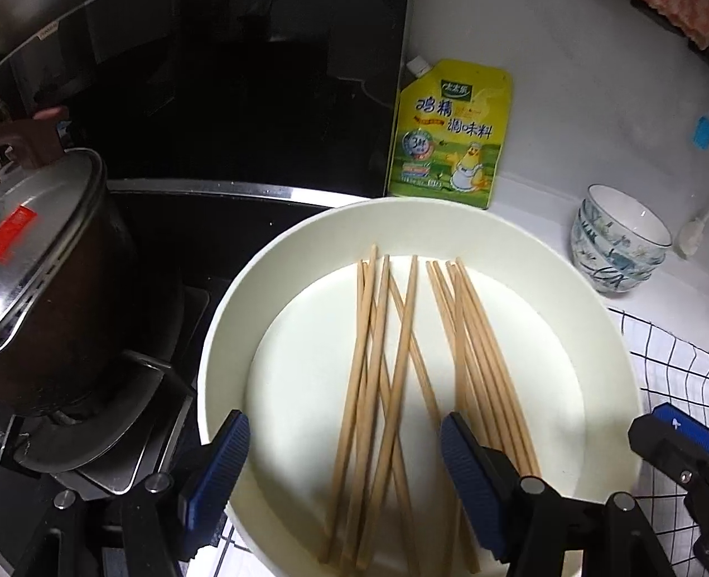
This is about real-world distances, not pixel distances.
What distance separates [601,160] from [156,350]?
51.5 centimetres

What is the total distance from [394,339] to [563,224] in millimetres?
327

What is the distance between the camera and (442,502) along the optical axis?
17.9cm

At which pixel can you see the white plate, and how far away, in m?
(608, 344), 0.211 m

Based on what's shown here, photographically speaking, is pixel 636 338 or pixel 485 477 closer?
pixel 485 477

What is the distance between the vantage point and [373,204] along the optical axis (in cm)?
26.2

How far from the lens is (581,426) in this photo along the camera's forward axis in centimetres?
21.3

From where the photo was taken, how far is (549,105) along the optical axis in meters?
0.311

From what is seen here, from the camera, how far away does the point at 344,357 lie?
24.1 centimetres

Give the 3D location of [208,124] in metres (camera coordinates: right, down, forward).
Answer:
(-0.164, -0.194, 0.337)

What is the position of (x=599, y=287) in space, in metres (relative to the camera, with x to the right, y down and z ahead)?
(0.287, -0.010, 0.326)

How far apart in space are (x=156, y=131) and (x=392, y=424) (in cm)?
42.6

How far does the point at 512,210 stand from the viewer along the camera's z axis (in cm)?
41.5

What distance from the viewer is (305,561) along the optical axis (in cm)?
14.1

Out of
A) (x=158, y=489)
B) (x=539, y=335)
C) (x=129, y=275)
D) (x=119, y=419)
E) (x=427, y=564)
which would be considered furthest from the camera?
(x=539, y=335)

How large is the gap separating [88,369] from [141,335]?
0.050 m

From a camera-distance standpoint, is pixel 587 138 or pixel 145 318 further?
pixel 587 138

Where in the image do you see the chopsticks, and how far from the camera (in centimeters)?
[395,400], 21.5 centimeters

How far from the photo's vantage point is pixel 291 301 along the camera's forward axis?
0.873 feet
